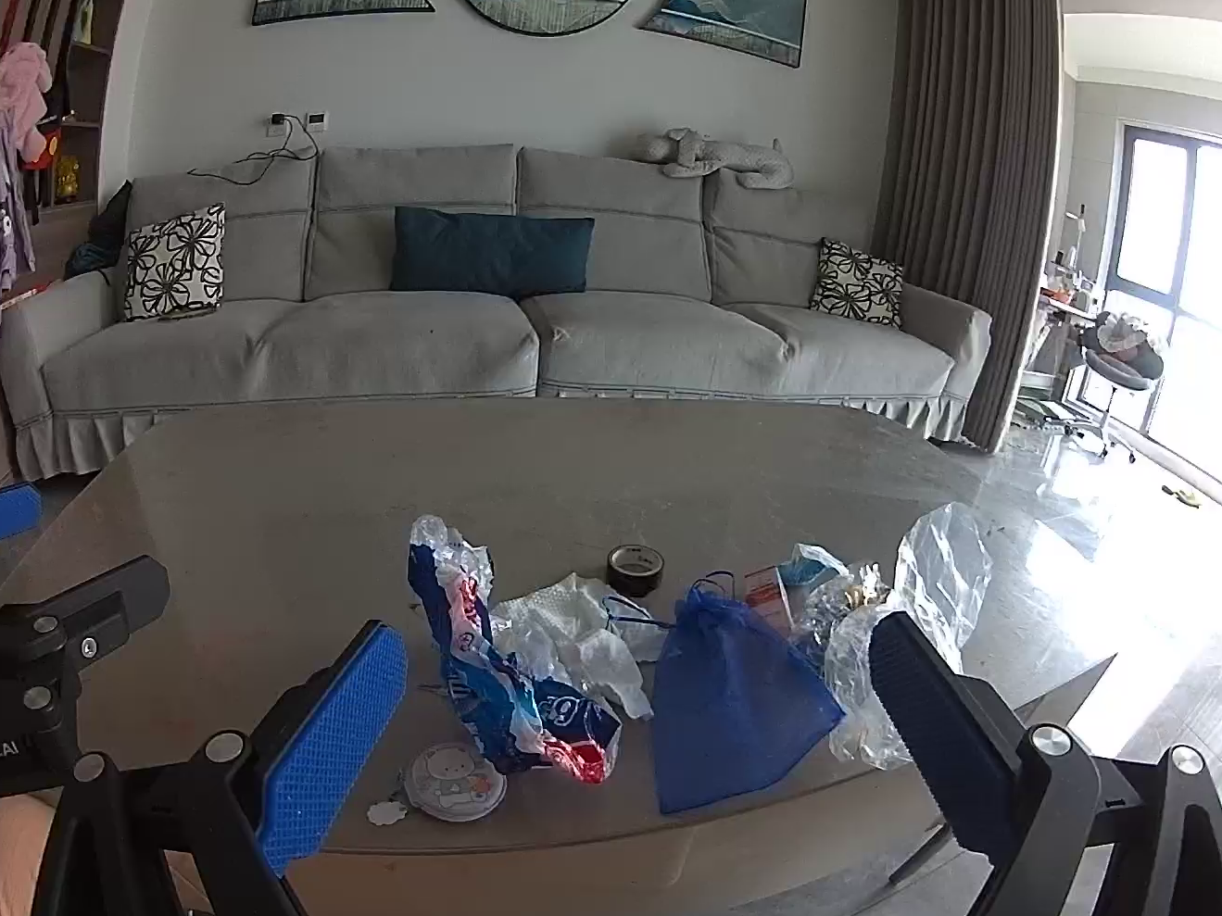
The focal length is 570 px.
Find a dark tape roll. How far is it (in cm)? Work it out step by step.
Position in the image: (636, 568)
Edges: (606, 571), (662, 571)
Size in the image = 662 − 606 = 56 px
Real size ≈ 4.5 cm
Distance from the camera = focal length × real size / size in the image = 570 × 4.5 / 56 = 45.8 cm
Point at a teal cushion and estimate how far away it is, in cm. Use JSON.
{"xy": [487, 254], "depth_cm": 164.8}
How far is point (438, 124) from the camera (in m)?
1.791
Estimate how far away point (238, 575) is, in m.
0.388
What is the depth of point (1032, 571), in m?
0.525
